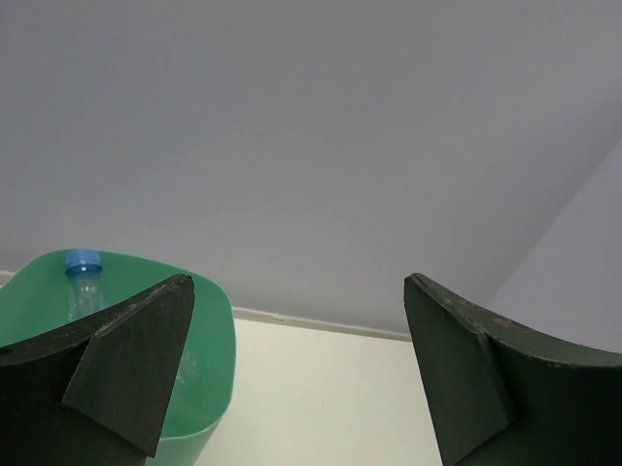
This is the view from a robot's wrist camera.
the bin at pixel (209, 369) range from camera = 16.6 in
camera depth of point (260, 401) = 25.6 in
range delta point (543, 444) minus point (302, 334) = -30.8 in
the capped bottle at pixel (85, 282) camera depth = 14.9 in
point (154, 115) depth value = 23.1 in
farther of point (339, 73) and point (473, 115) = Point (473, 115)
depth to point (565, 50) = 26.9 in
